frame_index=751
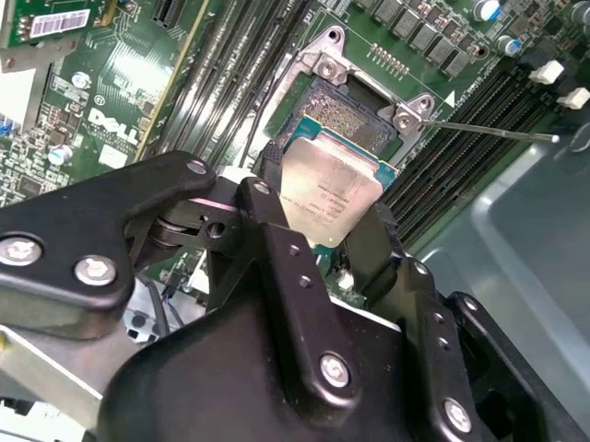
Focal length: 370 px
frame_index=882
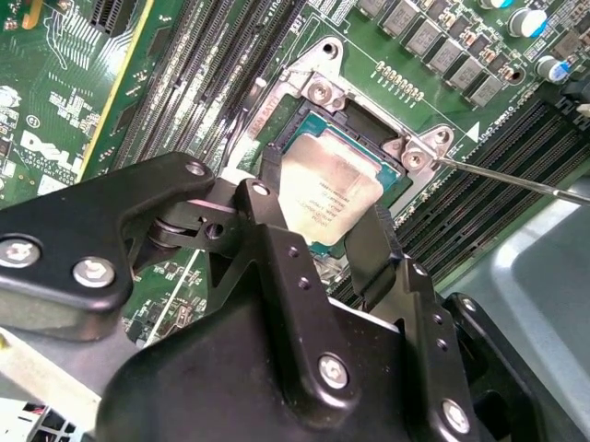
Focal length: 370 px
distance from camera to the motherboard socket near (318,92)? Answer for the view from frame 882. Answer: about 5.2 inches
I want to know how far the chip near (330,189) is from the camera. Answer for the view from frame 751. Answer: about 5.8 inches
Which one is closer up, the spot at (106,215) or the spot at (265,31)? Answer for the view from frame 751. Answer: the spot at (106,215)
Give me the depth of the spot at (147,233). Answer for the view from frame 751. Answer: about 3.7 inches
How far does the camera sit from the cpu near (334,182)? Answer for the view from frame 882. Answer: about 5.9 inches
